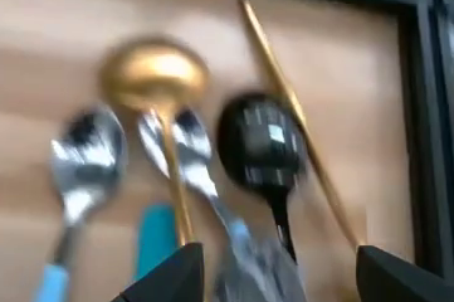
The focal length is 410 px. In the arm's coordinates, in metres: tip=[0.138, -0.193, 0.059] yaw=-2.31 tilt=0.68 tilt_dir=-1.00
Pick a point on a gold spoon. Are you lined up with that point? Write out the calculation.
Gold spoon: at (154, 74)
Going straight down, the gripper lands at: (244, 277)
Gap right in the image ≈ -0.046 m
Gap up in the image ≈ 0.095 m
Image right, in the arm's axes = (cos(yaw), sin(yaw)) = (cos(-2.31), sin(-2.31)) = (-0.674, -0.739)
Image up, in the arm's axes = (-sin(yaw), cos(yaw)) = (0.739, -0.674)
Move = gap right · image right + gap up · image up = -0.046 · (-0.674, -0.739) + 0.095 · (0.739, -0.674) = (0.101, -0.030) m
New position = tip + move = (0.138, -0.193) + (0.101, -0.030) = (0.239, -0.223) m
Distance to move = √(0.101² + (-0.030)²) = 0.105 m
Lined up (within 0.02 m)? 0.105 ≥ 0.02, so no
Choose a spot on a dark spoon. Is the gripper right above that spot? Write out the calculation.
Dark spoon: at (260, 139)
Going straight down, the gripper lands at: (244, 277)
Gap right in the image ≈ 0.006 m
Gap up in the image ≈ 0.063 m
Image right, in the arm's axes = (cos(yaw), sin(yaw)) = (cos(-2.31), sin(-2.31)) = (-0.674, -0.739)
Image up, in the arm's axes = (-sin(yaw), cos(yaw)) = (0.739, -0.674)
Move = gap right · image right + gap up · image up = 0.006 · (-0.674, -0.739) + 0.063 · (0.739, -0.674) = (0.043, -0.047) m
New position = tip + move = (0.138, -0.193) + (0.043, -0.047) = (0.181, -0.240) m
Distance to move = √(0.043² + (-0.047)²) = 0.064 m
Lined up (within 0.02 m)? 0.064 ≥ 0.02, so no
